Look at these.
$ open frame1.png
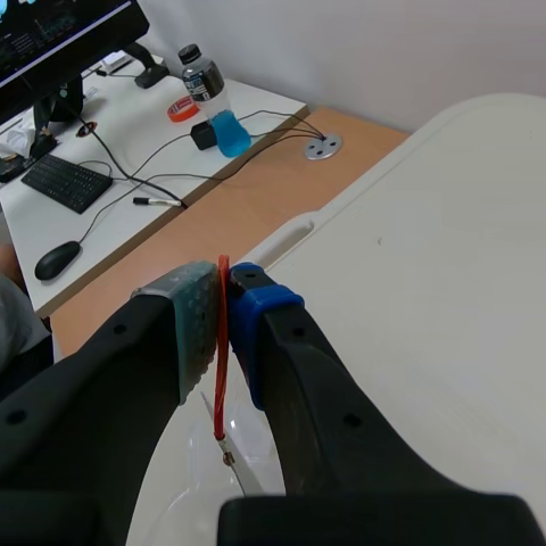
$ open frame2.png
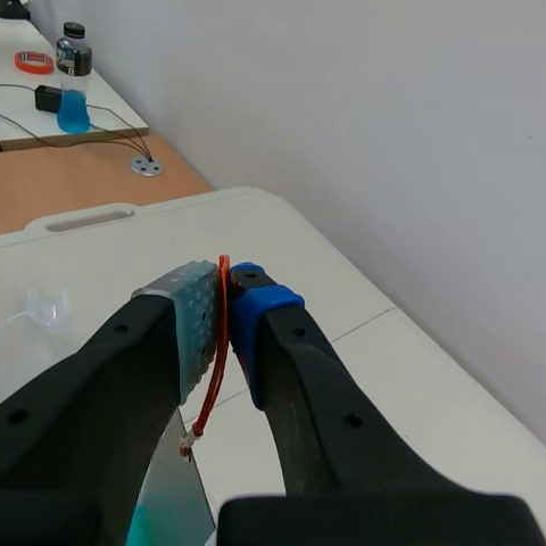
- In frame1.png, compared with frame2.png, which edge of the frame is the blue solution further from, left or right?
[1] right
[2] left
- [2] left
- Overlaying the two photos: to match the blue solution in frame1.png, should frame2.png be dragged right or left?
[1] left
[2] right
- [2] right
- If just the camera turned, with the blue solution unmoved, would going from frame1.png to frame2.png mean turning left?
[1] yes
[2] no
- [2] no
